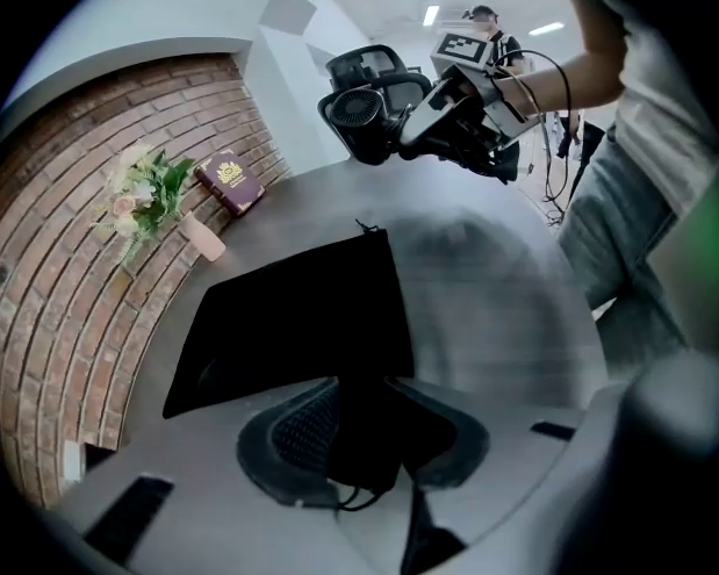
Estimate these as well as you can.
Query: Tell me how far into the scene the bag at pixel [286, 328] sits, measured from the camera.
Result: About 18 cm.
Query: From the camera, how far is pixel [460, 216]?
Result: The depth is 22 cm.
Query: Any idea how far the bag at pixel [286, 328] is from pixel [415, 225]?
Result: roughly 21 cm
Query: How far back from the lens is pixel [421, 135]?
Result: Roughly 16 cm.
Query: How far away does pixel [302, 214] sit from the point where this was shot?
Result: It's 35 cm away.
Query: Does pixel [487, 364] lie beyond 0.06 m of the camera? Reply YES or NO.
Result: YES
